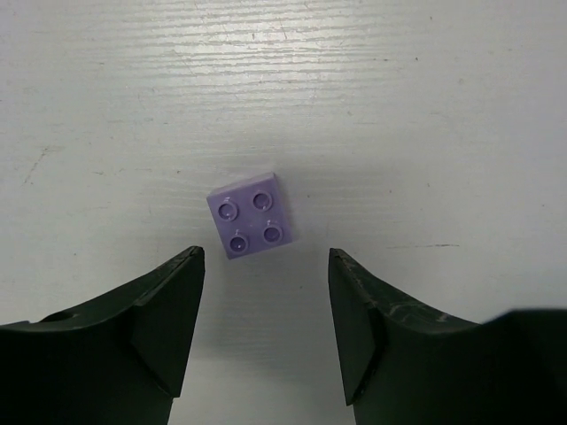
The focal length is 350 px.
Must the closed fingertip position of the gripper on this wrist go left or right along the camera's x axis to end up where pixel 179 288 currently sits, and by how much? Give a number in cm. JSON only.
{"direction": "left", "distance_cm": 2.7}

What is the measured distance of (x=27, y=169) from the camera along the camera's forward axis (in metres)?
0.169

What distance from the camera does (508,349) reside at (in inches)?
1.46

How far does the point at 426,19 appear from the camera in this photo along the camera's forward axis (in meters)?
0.153

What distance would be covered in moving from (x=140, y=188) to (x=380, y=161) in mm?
119

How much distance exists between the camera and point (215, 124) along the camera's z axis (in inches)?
6.46

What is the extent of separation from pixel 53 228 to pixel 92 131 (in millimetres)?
55

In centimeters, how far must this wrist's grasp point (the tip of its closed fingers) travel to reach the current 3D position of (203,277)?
2.8

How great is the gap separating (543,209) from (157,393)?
0.637 ft

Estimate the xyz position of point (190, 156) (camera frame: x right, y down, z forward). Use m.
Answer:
(-0.042, -0.029, 0.168)

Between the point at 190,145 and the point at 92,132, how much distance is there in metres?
0.047

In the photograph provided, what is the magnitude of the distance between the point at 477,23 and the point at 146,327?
0.590 ft

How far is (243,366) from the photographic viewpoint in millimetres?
198

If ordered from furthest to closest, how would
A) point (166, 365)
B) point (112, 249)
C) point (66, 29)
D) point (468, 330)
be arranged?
point (112, 249)
point (66, 29)
point (166, 365)
point (468, 330)

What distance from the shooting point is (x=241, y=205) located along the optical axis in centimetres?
15.6

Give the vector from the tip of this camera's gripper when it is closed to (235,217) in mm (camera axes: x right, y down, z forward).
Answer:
(-13, -16, 5)

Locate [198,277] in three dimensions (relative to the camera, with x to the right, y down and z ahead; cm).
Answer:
(-3.2, 2.5, 14.1)

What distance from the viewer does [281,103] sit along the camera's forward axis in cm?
16.2

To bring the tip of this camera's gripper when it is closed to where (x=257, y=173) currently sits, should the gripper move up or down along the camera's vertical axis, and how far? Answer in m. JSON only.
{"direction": "up", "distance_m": 0.037}

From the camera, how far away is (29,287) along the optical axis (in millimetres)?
185

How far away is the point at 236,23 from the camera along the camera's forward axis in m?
0.153

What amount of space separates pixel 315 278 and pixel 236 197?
64 millimetres

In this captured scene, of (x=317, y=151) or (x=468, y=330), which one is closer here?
(x=468, y=330)

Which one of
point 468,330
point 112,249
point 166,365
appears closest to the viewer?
point 468,330

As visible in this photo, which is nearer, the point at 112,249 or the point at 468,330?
the point at 468,330

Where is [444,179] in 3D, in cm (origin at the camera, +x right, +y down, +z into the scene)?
(8.3, -1.8, 17.1)
